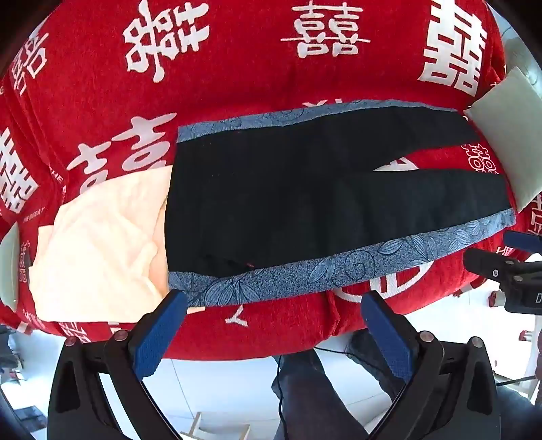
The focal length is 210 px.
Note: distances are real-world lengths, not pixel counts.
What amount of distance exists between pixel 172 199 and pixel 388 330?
0.359 m

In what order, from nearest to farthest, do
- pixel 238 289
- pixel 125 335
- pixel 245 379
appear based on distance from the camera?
pixel 125 335
pixel 238 289
pixel 245 379

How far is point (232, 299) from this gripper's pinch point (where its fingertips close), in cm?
17.1

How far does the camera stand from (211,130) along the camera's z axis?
376mm

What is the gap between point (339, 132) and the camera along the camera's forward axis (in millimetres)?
345

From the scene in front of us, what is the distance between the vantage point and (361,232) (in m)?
0.297

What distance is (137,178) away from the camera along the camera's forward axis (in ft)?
1.202

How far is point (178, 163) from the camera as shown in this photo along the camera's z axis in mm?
358

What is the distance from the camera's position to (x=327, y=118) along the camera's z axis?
356 mm

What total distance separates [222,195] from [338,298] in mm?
256

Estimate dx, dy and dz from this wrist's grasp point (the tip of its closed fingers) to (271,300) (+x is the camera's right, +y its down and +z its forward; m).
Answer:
(-0.001, 0.071, 0.175)

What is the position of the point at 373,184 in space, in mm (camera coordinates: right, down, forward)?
(164, -74, 305)

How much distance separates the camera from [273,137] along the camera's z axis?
362 millimetres

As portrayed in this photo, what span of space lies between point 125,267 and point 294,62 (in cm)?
51.5

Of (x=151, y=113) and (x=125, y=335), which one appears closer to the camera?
(x=125, y=335)

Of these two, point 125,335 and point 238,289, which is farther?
point 238,289

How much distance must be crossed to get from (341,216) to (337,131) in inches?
6.71

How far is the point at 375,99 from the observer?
0.382m

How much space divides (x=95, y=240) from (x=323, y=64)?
24.04 inches

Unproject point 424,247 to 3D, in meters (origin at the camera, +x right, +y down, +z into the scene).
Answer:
(0.257, 0.028, 0.284)

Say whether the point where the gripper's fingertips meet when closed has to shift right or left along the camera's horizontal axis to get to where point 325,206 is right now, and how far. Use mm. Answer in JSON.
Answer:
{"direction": "right", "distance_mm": 80}

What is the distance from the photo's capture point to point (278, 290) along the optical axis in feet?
0.944

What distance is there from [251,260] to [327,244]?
4.42 inches

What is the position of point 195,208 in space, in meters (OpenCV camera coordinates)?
(-0.126, -0.036, 0.326)

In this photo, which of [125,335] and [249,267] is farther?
[249,267]

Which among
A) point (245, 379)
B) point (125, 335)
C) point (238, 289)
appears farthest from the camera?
point (245, 379)

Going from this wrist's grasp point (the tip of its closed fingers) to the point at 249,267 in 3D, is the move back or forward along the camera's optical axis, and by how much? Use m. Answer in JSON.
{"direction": "forward", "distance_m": 0.161}
